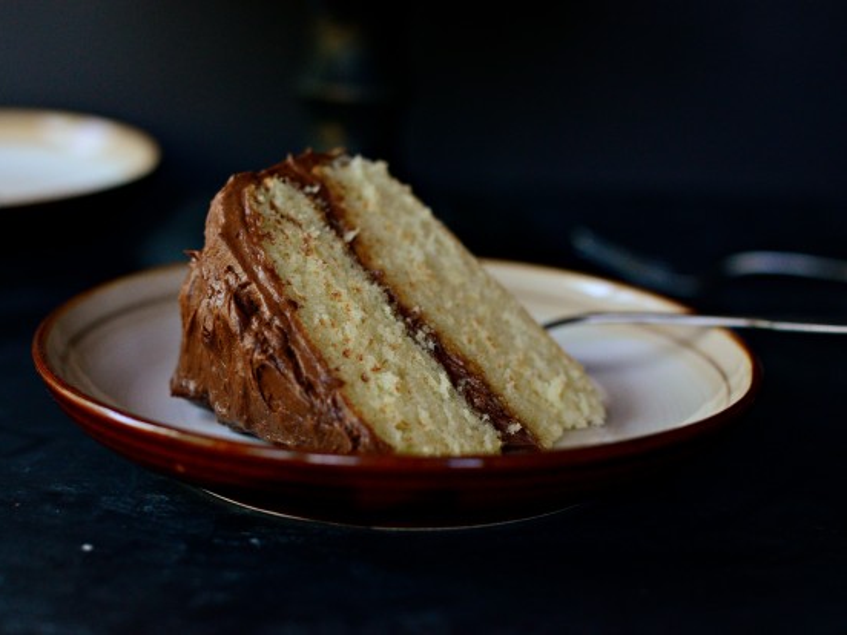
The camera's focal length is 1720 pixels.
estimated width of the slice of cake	6.9 cm.
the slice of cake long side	11.1 cm.
